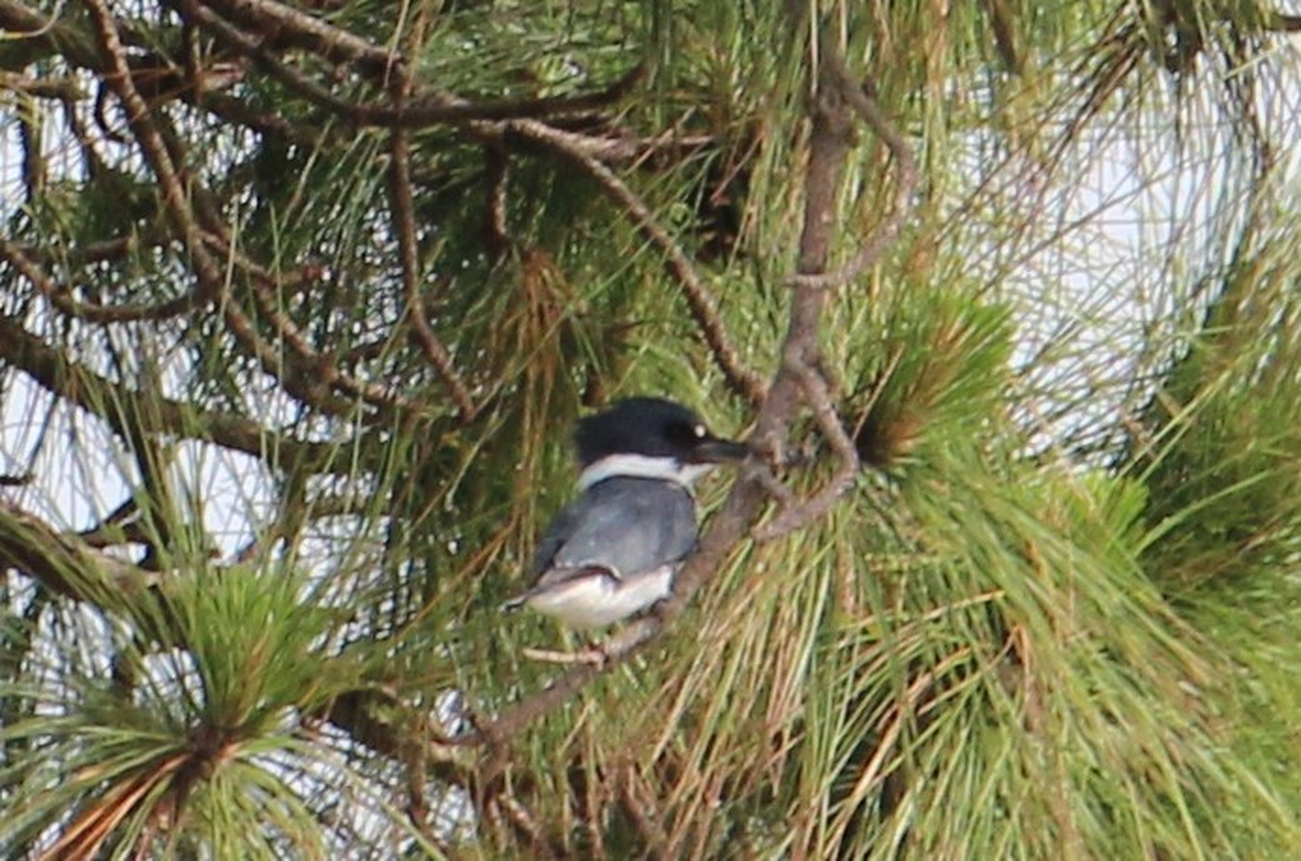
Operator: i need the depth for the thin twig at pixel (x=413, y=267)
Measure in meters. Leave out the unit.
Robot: 3.98
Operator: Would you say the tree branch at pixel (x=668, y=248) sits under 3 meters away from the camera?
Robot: no
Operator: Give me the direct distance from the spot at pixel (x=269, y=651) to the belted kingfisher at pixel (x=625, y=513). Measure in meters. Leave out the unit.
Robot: 0.69
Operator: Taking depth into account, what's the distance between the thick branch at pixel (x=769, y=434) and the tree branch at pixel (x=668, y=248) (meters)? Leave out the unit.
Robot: 0.47
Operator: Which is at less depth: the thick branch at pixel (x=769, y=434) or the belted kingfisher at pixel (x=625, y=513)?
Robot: thick branch
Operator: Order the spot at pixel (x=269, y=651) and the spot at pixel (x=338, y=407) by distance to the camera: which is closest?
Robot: spot at pixel (x=269, y=651)
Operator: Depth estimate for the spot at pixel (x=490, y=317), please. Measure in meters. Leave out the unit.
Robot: 4.14
